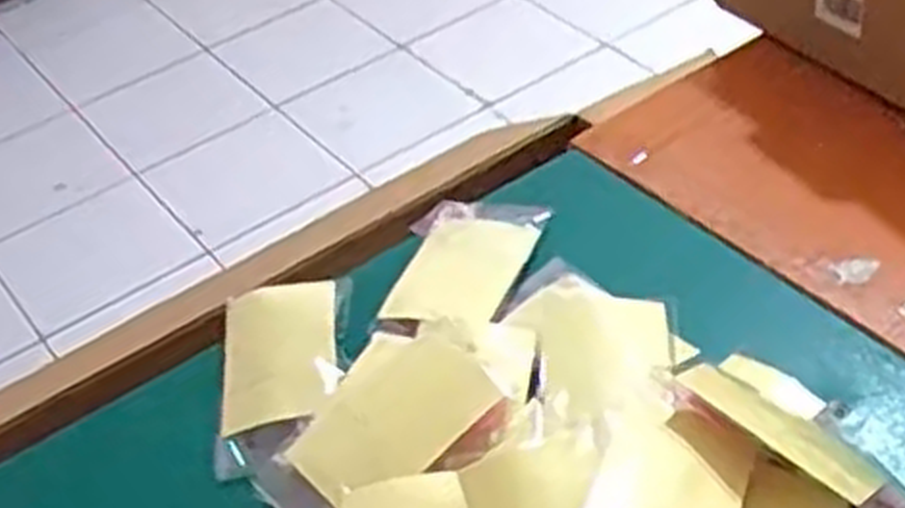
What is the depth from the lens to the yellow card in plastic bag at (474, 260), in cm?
61.8
